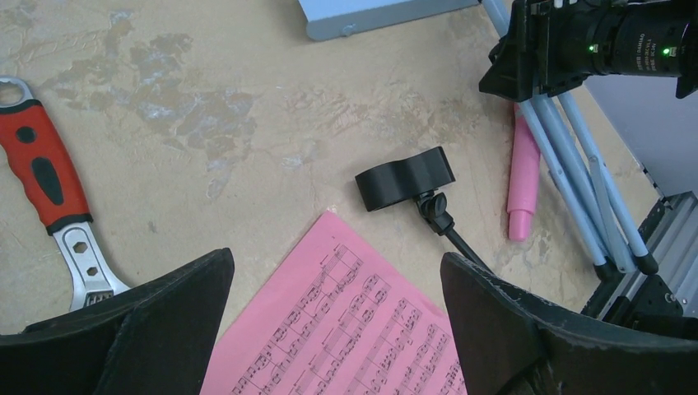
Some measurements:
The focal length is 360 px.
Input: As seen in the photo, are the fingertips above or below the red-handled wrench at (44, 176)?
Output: Below
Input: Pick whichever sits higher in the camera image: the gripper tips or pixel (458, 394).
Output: The gripper tips
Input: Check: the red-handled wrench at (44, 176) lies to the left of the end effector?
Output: Yes
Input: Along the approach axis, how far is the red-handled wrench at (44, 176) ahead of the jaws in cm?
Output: 11.1
